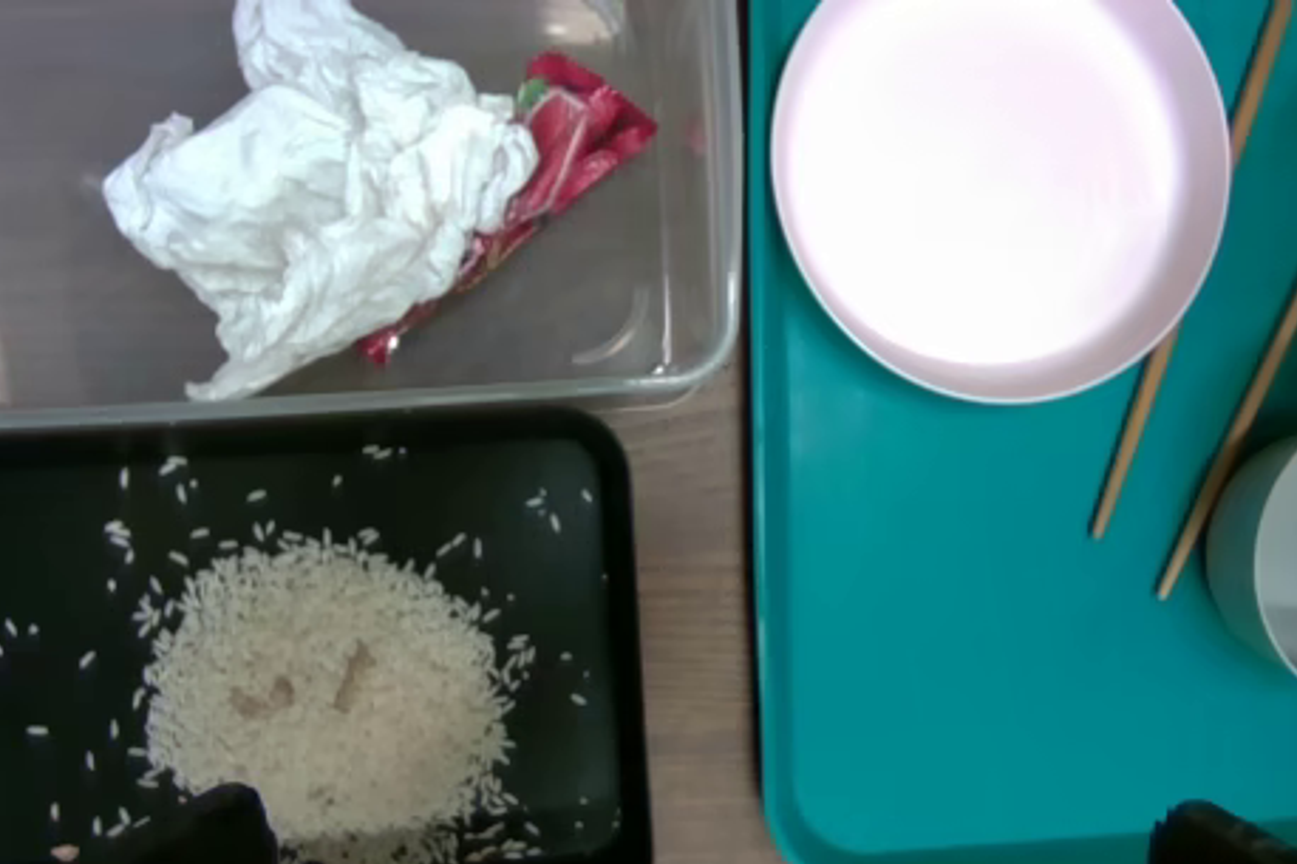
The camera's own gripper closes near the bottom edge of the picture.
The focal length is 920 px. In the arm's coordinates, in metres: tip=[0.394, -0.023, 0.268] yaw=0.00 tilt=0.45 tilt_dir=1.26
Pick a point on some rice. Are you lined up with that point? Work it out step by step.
Rice: pixel (327, 703)
Where the gripper would land: (615, 577)
Offset right in the picture ≈ -0.110 m
Offset up in the picture ≈ -0.048 m
Picture right, in the arm's axes = (cos(yaw), sin(yaw)) = (cos(0.00), sin(0.00)) = (1.000, 0.000)
Picture up, in the arm's axes = (-sin(yaw), cos(yaw)) = (0.000, 1.000)
Move = offset right · picture right + offset up · picture up = -0.110 · (1.000, 0.000) + (-0.048) · (0.000, 1.000) = (-0.110, -0.048) m
Target = tip + move = (0.394, -0.023) + (-0.110, -0.048) = (0.284, -0.071) m
Length of the move = √((-0.110)² + (-0.048)²) = 0.120 m
Lined up (within 0.02 m)? 0.120 ≥ 0.02, so no
